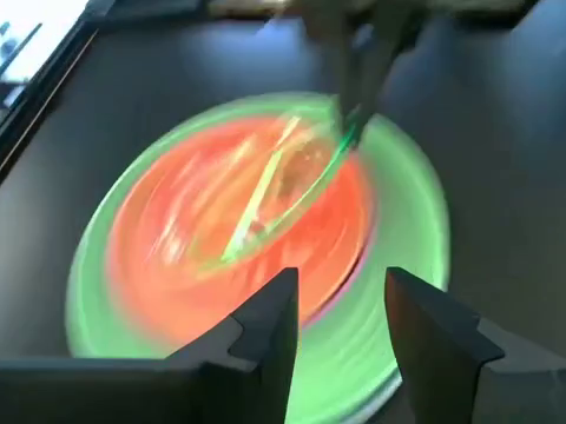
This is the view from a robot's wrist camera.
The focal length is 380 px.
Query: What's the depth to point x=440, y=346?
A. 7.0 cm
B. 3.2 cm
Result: A
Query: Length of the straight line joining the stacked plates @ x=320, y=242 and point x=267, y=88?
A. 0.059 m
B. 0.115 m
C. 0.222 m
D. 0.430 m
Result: C
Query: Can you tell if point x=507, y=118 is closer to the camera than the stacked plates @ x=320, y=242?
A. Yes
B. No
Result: B
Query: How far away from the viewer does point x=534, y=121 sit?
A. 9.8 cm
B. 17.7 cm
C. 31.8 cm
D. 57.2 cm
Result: C
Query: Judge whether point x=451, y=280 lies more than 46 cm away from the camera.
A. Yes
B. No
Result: B
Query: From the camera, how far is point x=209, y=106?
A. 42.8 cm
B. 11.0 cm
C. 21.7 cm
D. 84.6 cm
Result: A
